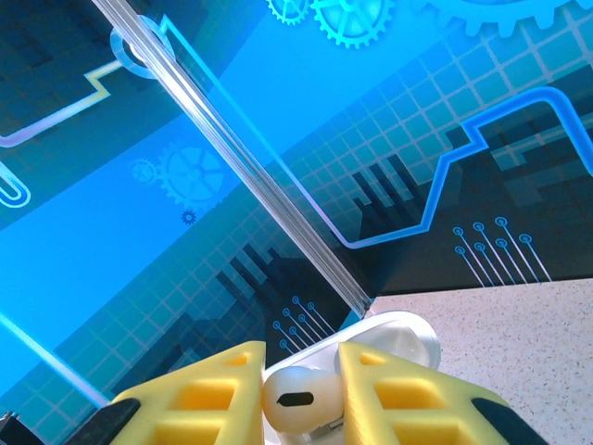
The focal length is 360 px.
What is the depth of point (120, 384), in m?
0.61
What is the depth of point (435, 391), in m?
0.07
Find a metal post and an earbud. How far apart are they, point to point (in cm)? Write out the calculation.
Metal post: at (171, 76), depth ~ 74.3 cm
Earbud: at (303, 398), depth ~ 7.9 cm
Offset across the image ~ 43.3 cm
Depth offset = 74.3 - 7.9 = 66.4 cm
Straight-line distance = sqrt(offset across the image**2 + depth offset**2) = sqrt(43.3**2 + 66.4**2) = 79.3 cm
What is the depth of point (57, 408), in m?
0.55
